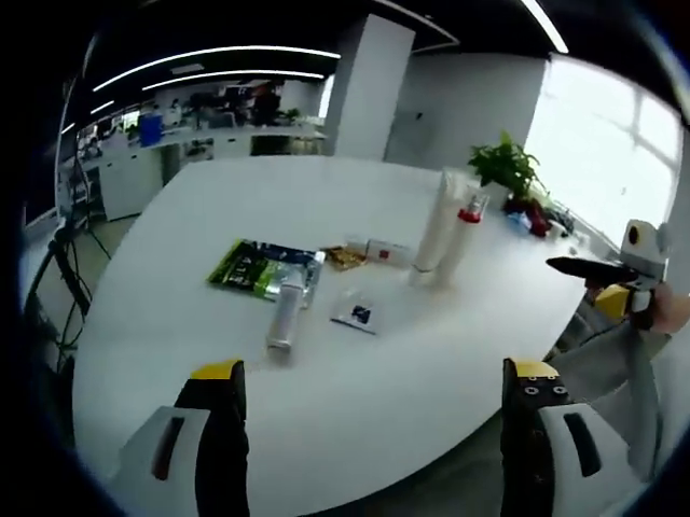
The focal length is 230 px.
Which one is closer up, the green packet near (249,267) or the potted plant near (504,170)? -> the green packet
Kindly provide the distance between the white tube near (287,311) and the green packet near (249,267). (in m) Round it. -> 0.12 metres
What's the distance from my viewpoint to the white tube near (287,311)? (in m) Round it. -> 0.23 metres
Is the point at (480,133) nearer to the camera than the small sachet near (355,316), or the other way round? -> the small sachet near (355,316)
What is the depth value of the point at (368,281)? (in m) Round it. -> 0.34 metres
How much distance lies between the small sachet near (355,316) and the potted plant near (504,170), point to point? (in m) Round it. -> 0.92 metres
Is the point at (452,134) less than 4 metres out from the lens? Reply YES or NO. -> YES
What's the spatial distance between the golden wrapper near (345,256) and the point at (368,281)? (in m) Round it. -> 0.06 metres
